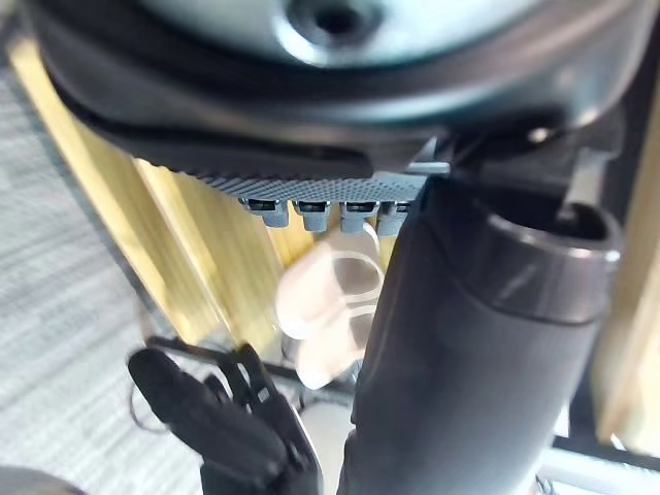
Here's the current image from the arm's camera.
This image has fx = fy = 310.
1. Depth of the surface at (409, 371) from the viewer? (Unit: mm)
67 millimeters from the camera.
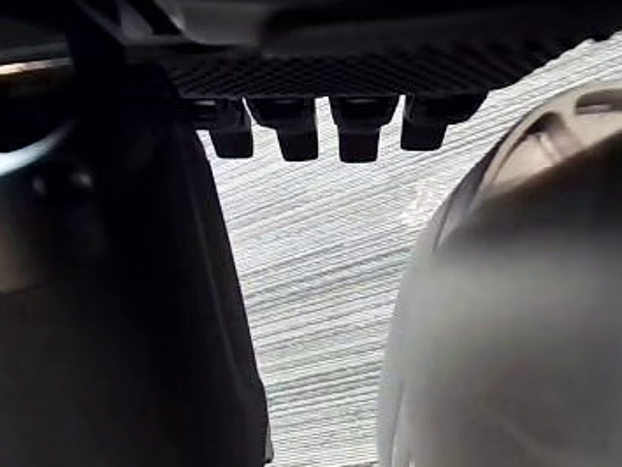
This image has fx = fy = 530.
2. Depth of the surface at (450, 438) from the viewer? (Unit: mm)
84 millimeters from the camera.
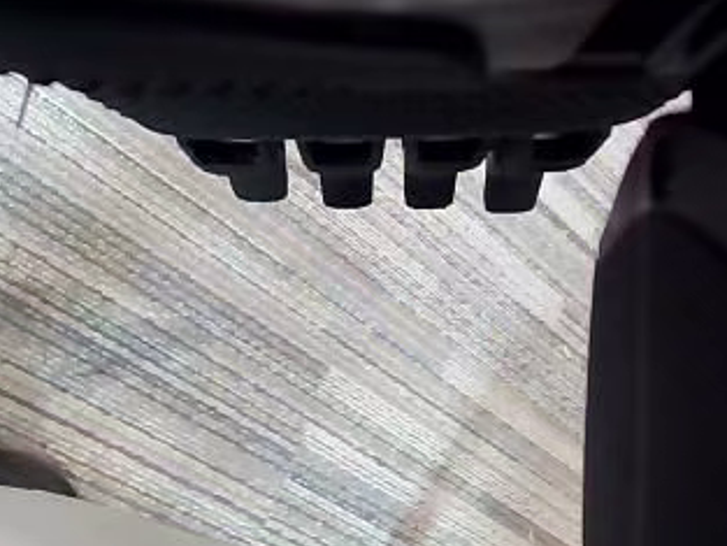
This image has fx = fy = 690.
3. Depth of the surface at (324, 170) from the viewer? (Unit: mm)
119 millimeters from the camera.
